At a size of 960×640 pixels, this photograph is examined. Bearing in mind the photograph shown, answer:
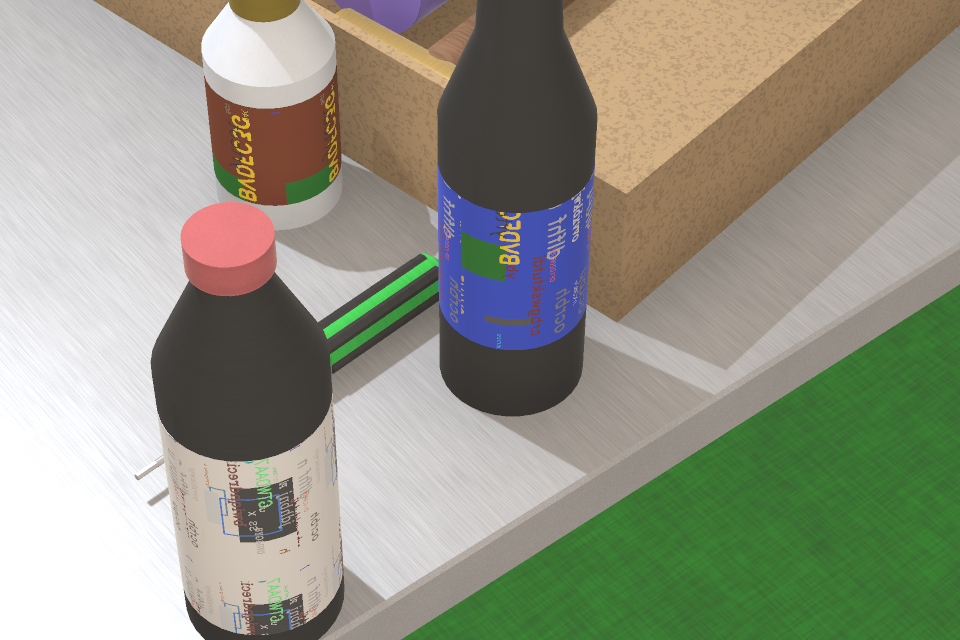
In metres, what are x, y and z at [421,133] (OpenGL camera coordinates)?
(-0.025, 0.081, -0.975)

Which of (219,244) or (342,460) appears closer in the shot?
(219,244)

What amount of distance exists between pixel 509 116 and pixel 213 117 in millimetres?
198

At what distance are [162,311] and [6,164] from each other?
0.12 metres

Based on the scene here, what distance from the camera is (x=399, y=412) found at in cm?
91.9

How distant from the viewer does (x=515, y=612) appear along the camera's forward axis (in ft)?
6.06

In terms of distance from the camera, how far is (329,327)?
923 mm

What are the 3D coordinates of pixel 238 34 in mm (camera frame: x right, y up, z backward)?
(-100, 118, -930)

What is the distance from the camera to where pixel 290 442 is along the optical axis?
75.4 cm

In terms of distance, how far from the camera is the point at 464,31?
1044mm

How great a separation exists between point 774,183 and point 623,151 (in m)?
0.07

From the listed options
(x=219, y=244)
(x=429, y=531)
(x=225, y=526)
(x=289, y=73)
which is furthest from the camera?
(x=289, y=73)

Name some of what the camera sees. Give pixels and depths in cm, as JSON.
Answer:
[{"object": "screwdriver", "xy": [373, 315], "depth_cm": 92.9}]

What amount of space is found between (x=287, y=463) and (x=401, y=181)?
272mm

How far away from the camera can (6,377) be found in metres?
0.93

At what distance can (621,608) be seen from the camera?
185.1cm

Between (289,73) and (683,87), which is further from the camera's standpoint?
(683,87)

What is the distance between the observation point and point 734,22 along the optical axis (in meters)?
1.09
